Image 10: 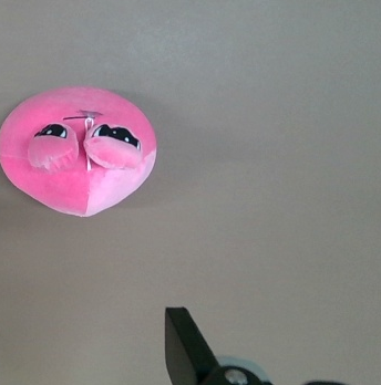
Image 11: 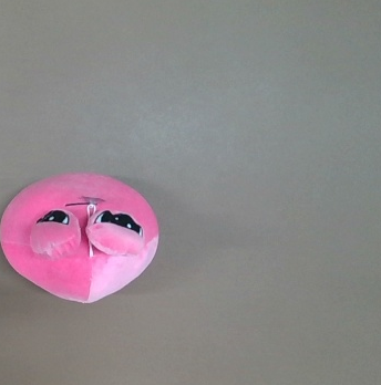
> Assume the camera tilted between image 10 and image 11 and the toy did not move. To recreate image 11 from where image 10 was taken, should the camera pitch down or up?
up
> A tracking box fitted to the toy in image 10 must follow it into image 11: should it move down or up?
down
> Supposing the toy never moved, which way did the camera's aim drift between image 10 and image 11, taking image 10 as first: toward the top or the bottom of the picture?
the top
